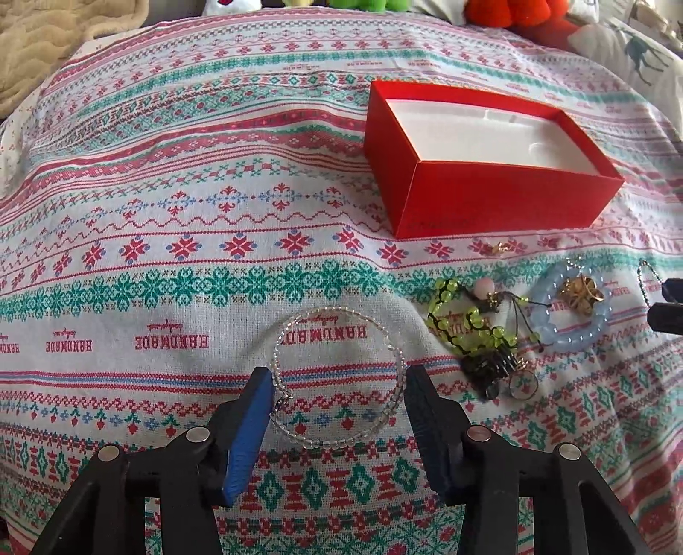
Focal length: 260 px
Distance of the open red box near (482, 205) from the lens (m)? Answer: 0.169 meters
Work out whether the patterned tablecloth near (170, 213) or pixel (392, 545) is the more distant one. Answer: the patterned tablecloth near (170, 213)
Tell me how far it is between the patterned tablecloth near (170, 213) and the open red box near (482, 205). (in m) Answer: 0.187 meters
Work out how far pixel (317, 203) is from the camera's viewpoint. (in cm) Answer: 17.8 centimeters
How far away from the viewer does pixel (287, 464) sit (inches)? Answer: 4.5 inches
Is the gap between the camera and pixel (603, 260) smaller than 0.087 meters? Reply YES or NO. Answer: NO
